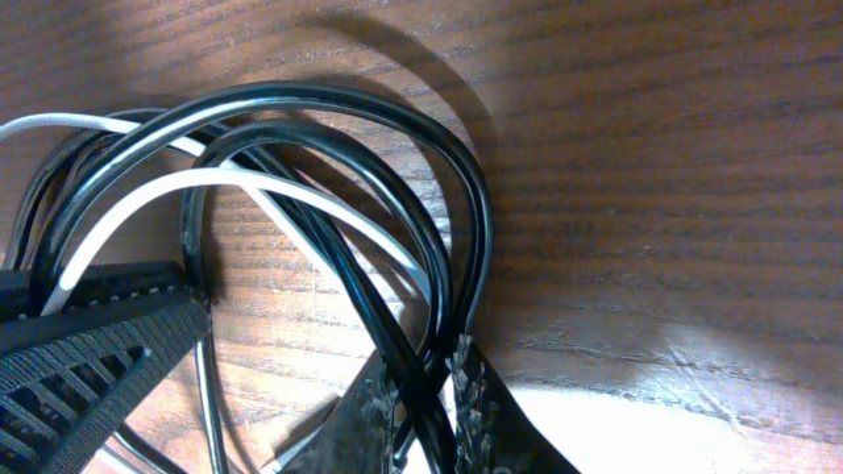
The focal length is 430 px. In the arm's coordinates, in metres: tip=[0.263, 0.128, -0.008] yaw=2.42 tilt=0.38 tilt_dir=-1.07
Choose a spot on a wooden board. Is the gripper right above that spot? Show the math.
Wooden board: at (646, 112)
Spot straight below the gripper: (416, 392)
Error right in the picture ≈ 0.038 m
Error up in the picture ≈ 0.060 m
Picture right, in the arm's axes = (cos(yaw), sin(yaw)) = (cos(2.42), sin(2.42)) = (-0.751, 0.661)
Picture up, in the arm's axes = (-sin(yaw), cos(yaw)) = (-0.661, -0.751)
Move = error right × picture right + error up × picture up = 0.038 × (-0.751, 0.661) + 0.060 × (-0.661, -0.751) = (-0.068, -0.020) m
New position = tip + move = (0.263, 0.128) + (-0.068, -0.020) = (0.195, 0.108) m
Length of the move = √((-0.068)² + (-0.020)²) = 0.071 m
Lined up (within 0.02 m)? 0.071 ≥ 0.02, so no
